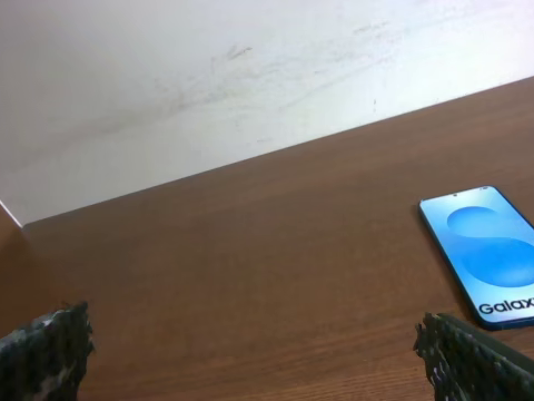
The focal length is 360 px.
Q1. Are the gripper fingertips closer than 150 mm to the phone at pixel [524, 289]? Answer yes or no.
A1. no

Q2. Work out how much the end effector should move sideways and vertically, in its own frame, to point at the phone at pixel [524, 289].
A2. right 189 mm and down 97 mm

